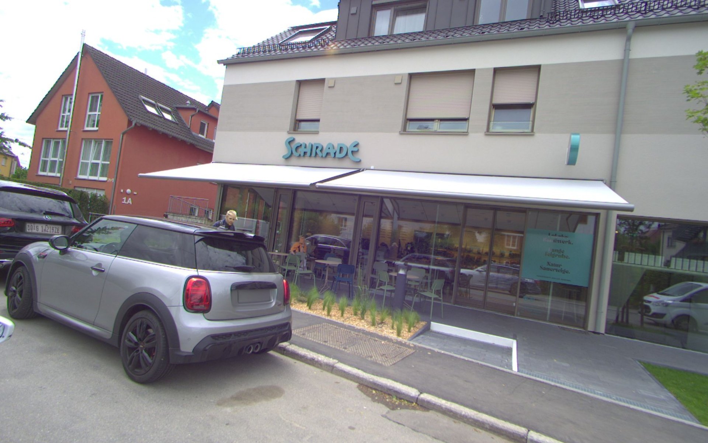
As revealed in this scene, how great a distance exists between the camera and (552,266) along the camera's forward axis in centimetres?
884

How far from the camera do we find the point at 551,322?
892cm

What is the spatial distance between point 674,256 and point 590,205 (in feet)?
12.9

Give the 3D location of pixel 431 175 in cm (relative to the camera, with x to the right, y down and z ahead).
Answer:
(204, -144, 970)

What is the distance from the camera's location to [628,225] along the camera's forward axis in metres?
12.2

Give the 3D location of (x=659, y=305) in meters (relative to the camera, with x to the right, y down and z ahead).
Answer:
(10.72, 2.51, 12.85)

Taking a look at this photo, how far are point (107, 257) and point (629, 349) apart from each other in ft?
28.2

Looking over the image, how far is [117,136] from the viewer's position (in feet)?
64.7

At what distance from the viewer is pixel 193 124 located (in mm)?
23452

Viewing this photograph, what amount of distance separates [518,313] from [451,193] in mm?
4057

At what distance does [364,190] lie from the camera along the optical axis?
25.1ft

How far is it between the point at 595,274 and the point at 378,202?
18.7 feet

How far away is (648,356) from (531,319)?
99.1 inches

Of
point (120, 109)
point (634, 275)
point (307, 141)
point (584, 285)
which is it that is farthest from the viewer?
point (120, 109)

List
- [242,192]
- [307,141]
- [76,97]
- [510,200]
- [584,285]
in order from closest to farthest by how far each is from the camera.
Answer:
[510,200] < [584,285] < [307,141] < [242,192] < [76,97]

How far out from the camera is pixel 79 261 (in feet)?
12.8

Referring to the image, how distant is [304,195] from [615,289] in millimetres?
11699

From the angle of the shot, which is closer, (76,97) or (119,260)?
(119,260)

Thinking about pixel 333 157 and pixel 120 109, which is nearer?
pixel 333 157

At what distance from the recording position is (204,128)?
24388 millimetres

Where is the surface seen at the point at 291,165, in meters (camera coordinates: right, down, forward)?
(-2.11, -2.08, 11.92)

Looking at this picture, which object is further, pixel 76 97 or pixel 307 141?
pixel 76 97

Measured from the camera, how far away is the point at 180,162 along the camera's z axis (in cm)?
2261
